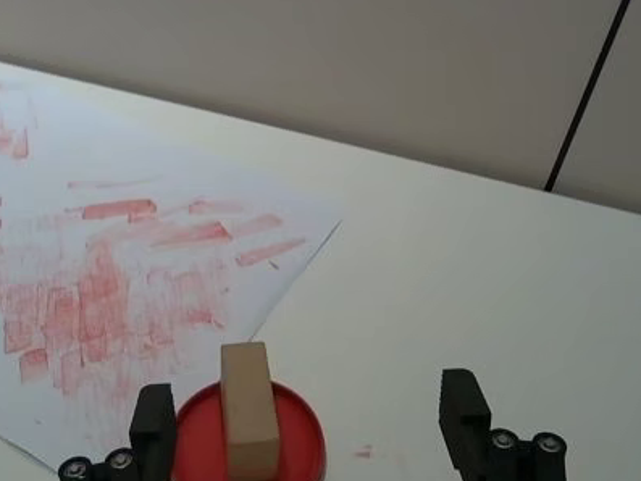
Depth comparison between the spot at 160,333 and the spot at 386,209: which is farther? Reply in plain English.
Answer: The spot at 386,209 is farther.
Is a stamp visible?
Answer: yes
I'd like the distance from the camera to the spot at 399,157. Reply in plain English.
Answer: Its depth is about 447 millimetres.
